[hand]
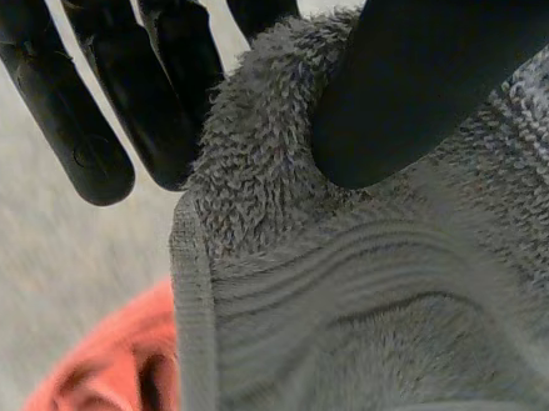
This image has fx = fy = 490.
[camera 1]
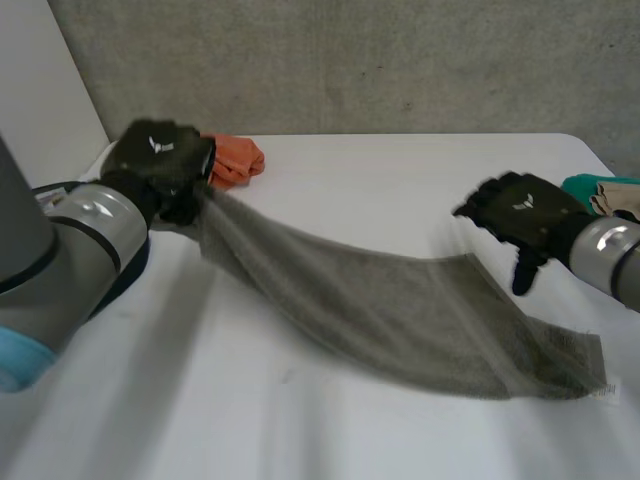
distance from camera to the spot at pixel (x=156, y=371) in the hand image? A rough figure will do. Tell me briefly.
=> Depth: 0.45m.
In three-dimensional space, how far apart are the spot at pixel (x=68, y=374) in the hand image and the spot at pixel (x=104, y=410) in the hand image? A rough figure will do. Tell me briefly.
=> Roughly 0.05m.
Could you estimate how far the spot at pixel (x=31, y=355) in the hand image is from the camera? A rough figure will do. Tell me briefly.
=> Maybe 0.67m.
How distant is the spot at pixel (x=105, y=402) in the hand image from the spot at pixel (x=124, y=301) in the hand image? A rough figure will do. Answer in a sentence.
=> My estimate is 0.31m.
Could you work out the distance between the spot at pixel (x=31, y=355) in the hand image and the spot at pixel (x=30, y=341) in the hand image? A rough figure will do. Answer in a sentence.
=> It comes to 0.02m.
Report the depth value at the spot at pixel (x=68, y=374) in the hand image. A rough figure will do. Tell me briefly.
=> 0.43m from the camera.
